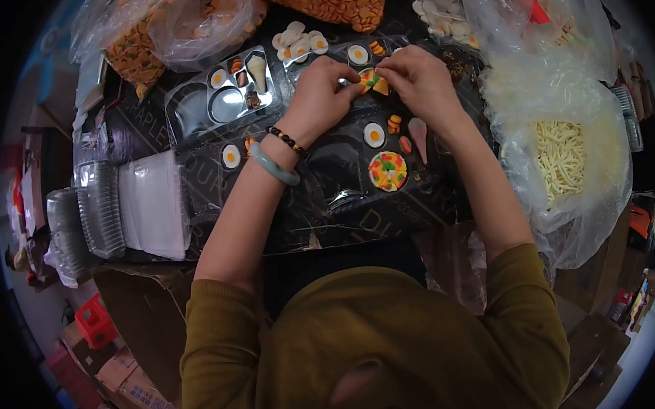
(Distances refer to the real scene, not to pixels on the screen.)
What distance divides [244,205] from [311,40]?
0.273 metres

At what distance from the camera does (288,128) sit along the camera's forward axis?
22.7cm

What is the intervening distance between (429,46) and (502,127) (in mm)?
189

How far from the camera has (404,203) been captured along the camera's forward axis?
0.332 m

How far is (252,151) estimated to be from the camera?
22.9cm

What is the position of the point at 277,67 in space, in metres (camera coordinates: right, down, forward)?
(-0.083, -0.217, 0.305)

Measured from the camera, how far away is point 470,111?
0.303 meters

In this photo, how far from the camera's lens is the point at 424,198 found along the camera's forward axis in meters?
0.329

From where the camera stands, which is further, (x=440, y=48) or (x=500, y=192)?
(x=440, y=48)

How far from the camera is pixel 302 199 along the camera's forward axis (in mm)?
333

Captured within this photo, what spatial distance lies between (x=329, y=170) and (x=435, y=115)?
0.168m

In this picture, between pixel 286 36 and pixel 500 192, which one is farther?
pixel 286 36

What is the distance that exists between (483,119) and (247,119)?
0.394 m

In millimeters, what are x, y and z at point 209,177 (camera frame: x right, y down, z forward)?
(-194, -44, 331)

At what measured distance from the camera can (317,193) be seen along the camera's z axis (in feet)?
1.082

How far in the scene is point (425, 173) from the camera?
316 mm

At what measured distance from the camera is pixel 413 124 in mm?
296

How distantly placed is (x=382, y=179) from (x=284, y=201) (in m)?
0.148

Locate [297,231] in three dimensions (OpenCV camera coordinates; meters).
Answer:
(-0.045, 0.041, 0.342)

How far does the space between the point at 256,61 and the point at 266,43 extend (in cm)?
5.3
